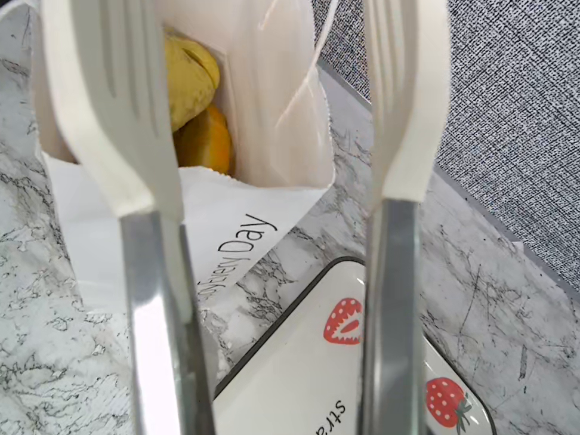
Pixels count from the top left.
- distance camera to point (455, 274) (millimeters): 544
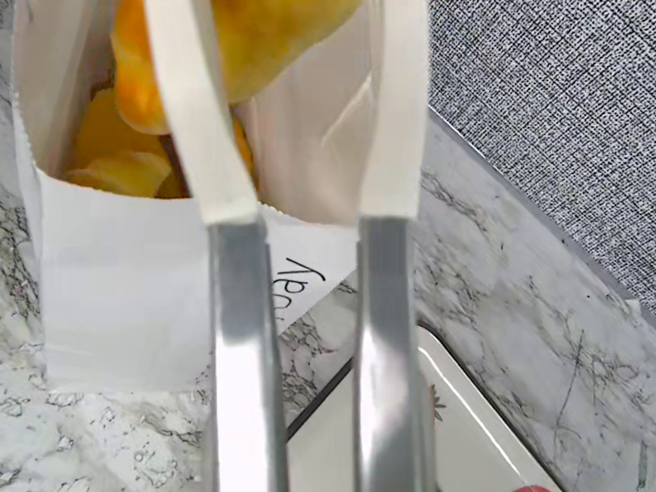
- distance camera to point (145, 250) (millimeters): 188
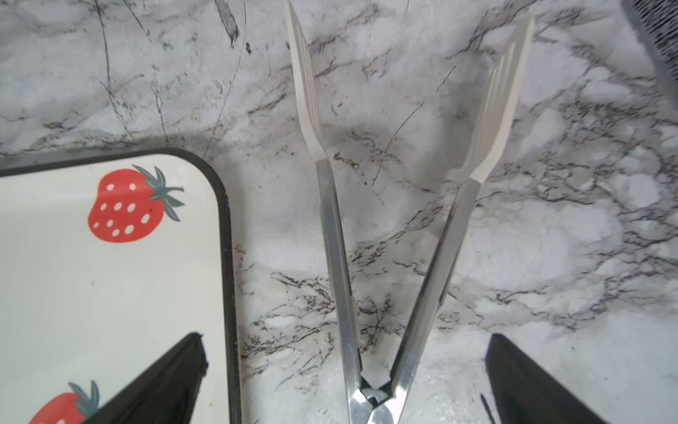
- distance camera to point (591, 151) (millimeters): 189
